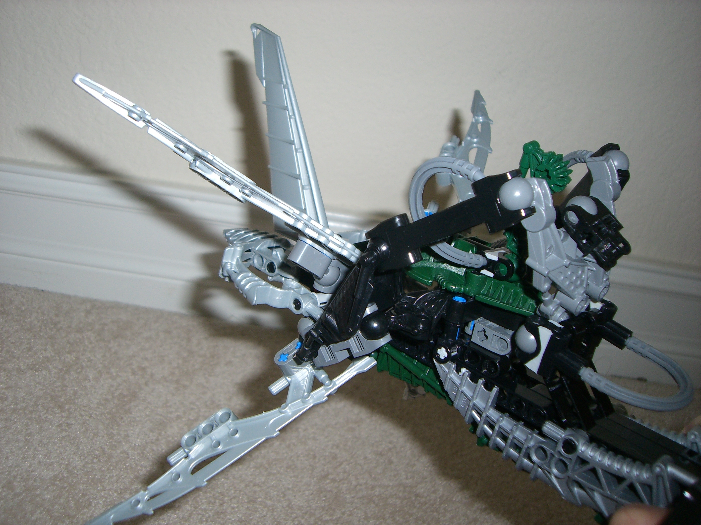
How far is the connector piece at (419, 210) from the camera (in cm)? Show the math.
Endpoints: (451, 157), (451, 261)
Physical size ≈ 3.7 cm
Apparent size = 261 - 157 = 104 px
Focal length ≈ 770 px
Depth = focal length * physical size / apparent size = 770 * 3.7 / 104 = 27.4 cm
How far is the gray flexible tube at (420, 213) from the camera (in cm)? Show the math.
Endpoints: (450, 157), (450, 261)
Physical size ≈ 3.6 cm
Apparent size = 261 - 157 = 104 px
Depth = focal length * physical size / apparent size = 770 * 3.6 / 104 = 26.7 cm
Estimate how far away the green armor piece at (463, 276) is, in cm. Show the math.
Endpoints: (406, 269), (536, 309)
Physical size ≈ 5.2 cm
Apparent size = sqrt((536 - 406)^2 + (309 - 269)^2) = 136 px
Depth = focal length * physical size / apparent size = 770 * 5.2 / 136 = 29.4 cm
